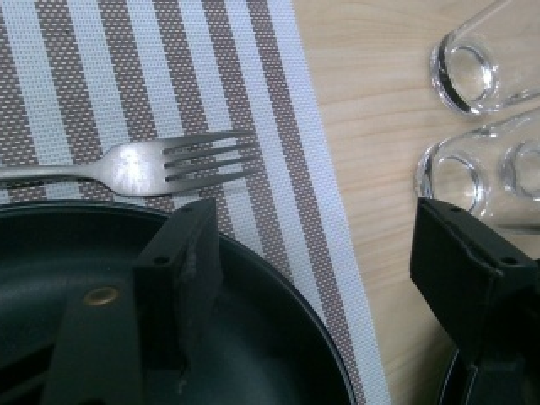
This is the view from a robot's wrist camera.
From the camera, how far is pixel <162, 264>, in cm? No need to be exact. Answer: Depth: 7 cm.
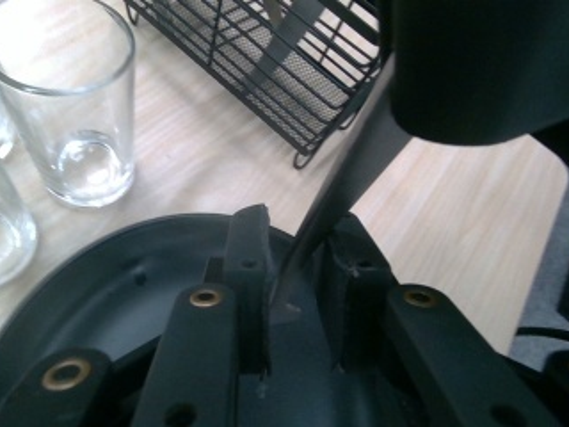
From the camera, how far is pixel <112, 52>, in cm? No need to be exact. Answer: Depth: 19 cm.
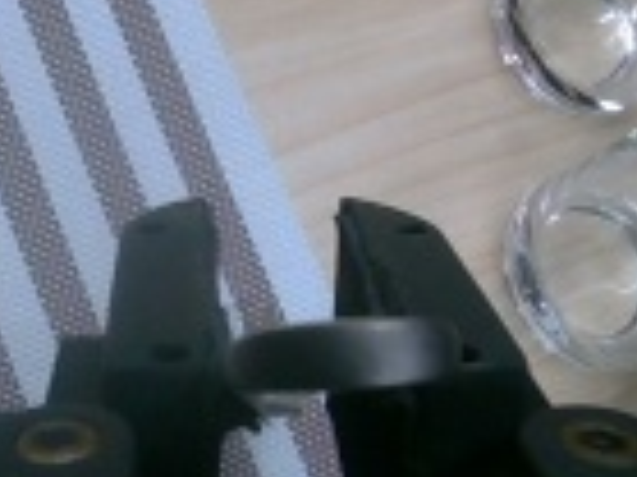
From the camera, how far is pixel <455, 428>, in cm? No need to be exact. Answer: Depth: 8 cm.
